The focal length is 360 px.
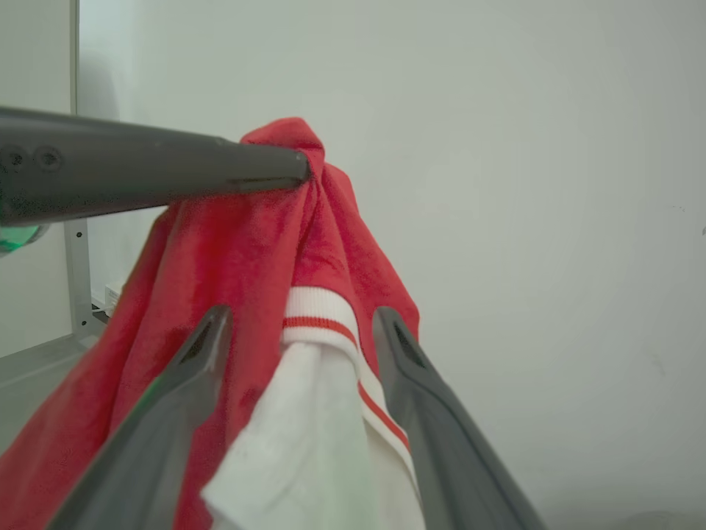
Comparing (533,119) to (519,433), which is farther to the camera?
(519,433)

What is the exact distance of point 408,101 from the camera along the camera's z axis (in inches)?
21.47

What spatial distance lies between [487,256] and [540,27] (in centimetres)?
28.4

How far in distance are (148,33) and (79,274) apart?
544mm

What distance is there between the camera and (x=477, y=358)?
1.862ft

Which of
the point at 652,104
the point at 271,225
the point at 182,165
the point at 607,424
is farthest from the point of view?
the point at 607,424

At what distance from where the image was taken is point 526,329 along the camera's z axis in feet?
1.744

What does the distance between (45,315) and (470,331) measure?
0.814 meters

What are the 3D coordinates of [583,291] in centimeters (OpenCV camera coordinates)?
(29.7, 3.6, 49.5)

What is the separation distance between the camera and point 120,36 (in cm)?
77.2

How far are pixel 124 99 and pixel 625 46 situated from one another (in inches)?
36.86

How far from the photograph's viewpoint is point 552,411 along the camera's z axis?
21.08 inches

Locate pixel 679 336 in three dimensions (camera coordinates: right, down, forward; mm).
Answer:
(394, 87, 459)

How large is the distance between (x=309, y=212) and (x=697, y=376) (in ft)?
1.870

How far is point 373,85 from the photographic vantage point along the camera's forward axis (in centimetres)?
56.2

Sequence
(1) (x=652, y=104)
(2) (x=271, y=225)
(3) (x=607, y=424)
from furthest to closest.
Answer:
1. (3) (x=607, y=424)
2. (1) (x=652, y=104)
3. (2) (x=271, y=225)

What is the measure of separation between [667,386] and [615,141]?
312mm

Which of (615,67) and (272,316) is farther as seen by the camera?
(615,67)

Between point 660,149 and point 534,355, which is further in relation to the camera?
point 534,355

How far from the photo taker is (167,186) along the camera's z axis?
0.286 ft

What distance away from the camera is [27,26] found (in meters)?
0.472

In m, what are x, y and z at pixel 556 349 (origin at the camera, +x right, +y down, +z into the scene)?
(0.280, 0.118, 0.520)

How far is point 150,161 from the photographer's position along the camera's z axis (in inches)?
3.22
